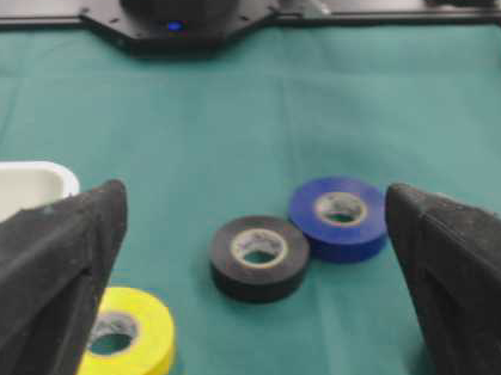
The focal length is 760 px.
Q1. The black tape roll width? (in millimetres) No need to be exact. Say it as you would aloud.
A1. Sixty-four millimetres

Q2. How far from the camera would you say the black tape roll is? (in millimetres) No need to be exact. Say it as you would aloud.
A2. Five hundred thirty-one millimetres

